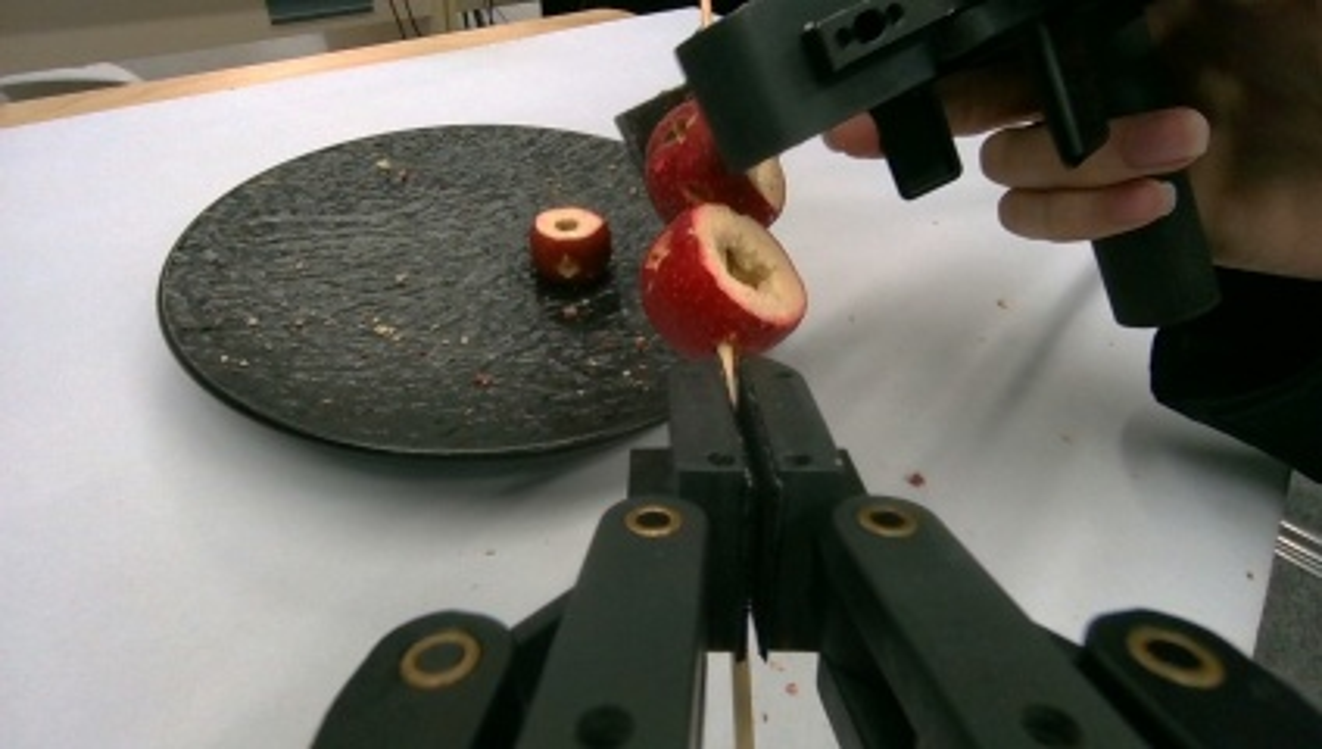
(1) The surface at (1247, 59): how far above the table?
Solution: Its height is 4.5 in.
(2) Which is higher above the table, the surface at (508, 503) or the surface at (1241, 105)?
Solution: The surface at (1241, 105) is higher.
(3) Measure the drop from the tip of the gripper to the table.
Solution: The tips are 2.9 in up.
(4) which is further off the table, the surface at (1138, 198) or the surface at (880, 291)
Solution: It's the surface at (1138, 198).
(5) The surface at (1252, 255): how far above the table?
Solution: Its height is 2.7 in.
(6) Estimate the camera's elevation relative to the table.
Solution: It's 6.1 in up.
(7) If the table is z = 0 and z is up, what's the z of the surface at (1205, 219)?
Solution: It's 2.9 in up.
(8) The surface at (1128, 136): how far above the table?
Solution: It's 3.8 in up.
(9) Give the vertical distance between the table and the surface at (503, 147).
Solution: It's 0.7 in up.
